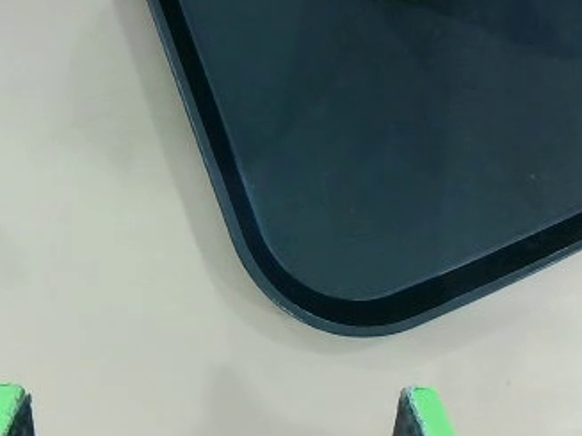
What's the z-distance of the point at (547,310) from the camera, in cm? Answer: That's 30.2 cm.
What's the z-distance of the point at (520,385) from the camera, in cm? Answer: That's 29.6 cm.
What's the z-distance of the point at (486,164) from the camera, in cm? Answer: That's 29.4 cm.
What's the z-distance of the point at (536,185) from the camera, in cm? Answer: That's 29.9 cm.
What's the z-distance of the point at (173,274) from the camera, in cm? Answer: That's 26.5 cm.
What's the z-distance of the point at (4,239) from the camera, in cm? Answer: That's 25.1 cm.
